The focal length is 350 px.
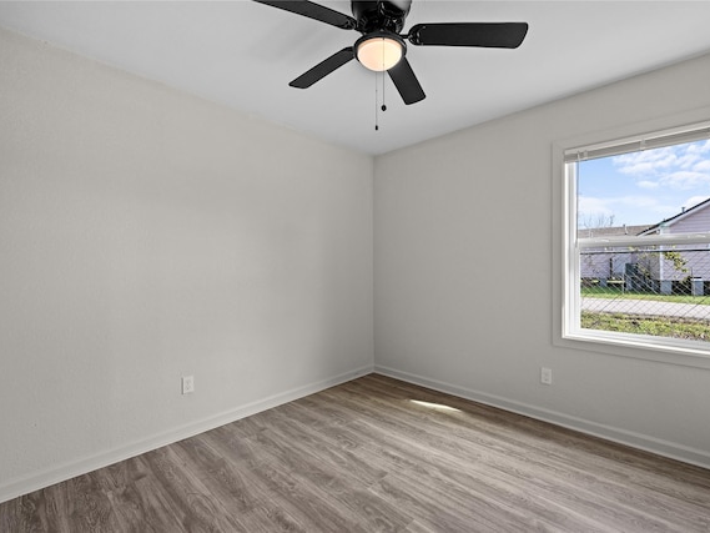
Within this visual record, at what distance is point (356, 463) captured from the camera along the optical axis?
7.12ft

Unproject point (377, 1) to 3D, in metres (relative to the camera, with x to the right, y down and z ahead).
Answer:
(0.10, -1.11, 1.47)

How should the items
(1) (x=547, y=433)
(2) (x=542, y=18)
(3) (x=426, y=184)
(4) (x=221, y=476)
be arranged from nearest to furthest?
1. (2) (x=542, y=18)
2. (4) (x=221, y=476)
3. (1) (x=547, y=433)
4. (3) (x=426, y=184)

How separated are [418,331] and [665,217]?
2141 mm

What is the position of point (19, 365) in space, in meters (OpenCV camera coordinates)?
(-1.79, 0.53, 1.93)

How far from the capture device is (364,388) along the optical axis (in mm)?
3440

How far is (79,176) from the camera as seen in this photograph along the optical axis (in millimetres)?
2121

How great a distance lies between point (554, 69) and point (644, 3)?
1.85 ft

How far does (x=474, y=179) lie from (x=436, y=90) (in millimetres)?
915

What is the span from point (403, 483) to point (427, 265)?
6.53 ft

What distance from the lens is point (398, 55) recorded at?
1572mm

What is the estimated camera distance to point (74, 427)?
2088 millimetres

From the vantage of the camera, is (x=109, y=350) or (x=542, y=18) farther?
(x=109, y=350)

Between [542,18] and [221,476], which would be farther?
[221,476]

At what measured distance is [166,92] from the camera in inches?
96.7

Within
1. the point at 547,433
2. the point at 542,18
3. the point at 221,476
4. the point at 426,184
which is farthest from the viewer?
the point at 426,184

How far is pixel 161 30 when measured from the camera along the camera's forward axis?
1.91 m

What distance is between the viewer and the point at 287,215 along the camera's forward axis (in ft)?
10.4

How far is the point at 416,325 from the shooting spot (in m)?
3.56

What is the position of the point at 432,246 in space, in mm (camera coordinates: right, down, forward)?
(763, -196, 3413)

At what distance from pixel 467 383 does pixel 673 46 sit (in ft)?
8.97

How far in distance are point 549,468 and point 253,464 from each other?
179cm
